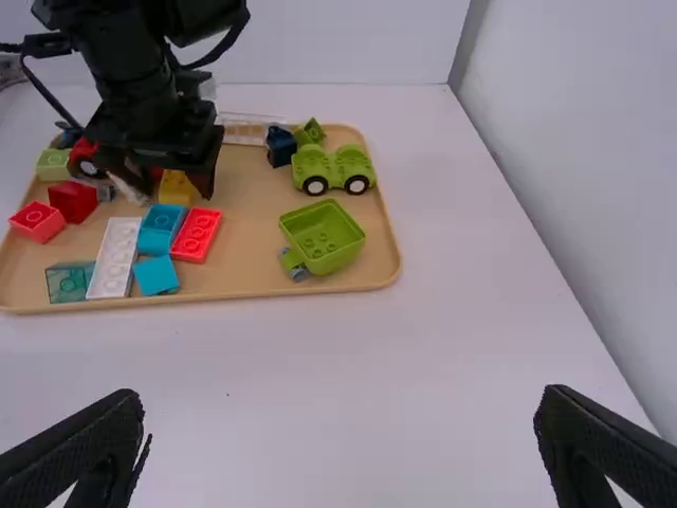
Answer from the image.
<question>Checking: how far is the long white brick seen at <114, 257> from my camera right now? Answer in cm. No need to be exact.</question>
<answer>about 39 centimeters</answer>
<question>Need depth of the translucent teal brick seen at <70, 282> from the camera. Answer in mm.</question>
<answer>about 367 millimeters</answer>
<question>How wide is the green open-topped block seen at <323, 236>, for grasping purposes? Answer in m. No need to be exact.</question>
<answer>about 0.08 meters</answer>
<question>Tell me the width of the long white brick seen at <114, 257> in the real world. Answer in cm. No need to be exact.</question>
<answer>about 3 centimeters</answer>
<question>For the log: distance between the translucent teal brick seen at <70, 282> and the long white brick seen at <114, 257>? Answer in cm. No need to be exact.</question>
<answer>about 4 centimeters</answer>
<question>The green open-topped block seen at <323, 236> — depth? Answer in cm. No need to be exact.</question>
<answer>about 41 centimeters</answer>
